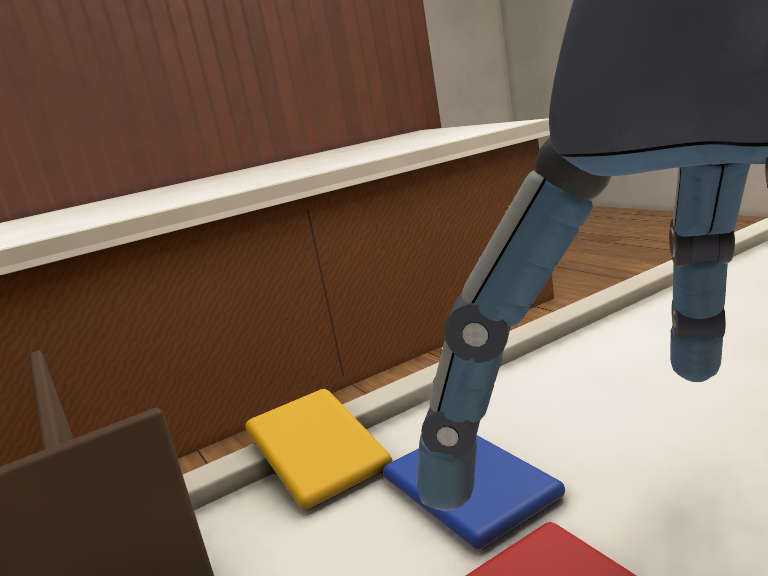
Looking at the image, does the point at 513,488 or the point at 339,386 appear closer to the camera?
the point at 513,488

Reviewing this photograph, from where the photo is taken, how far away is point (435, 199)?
2.616m

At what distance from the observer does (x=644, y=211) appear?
4.433m

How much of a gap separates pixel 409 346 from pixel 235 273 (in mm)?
842

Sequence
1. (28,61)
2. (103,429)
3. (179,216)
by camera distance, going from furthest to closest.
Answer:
(28,61) > (179,216) > (103,429)

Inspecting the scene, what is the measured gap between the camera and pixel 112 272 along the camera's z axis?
2.005 meters

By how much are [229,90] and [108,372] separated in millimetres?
1637

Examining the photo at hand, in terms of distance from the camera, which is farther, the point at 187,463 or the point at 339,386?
the point at 339,386

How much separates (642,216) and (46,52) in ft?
12.064

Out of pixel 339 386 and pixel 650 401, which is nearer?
pixel 650 401

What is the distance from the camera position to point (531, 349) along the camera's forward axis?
395 mm

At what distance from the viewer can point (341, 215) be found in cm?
239.9

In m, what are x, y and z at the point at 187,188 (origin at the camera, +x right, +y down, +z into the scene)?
(-0.845, -0.428, 2.664)

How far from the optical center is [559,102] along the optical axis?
0.130 metres

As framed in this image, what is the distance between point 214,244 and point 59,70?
1.259 m

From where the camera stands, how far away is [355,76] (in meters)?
3.422

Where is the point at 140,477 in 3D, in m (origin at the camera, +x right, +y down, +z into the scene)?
(-0.082, 0.064, 0.209)

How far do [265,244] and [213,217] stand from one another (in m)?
0.243

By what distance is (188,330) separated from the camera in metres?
2.164

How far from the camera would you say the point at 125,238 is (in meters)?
1.943

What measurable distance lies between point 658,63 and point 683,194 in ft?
0.320

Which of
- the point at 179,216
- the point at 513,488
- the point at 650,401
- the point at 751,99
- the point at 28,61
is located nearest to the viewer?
the point at 751,99

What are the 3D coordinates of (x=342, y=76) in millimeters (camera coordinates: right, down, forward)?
(-226, -1154, 3382)
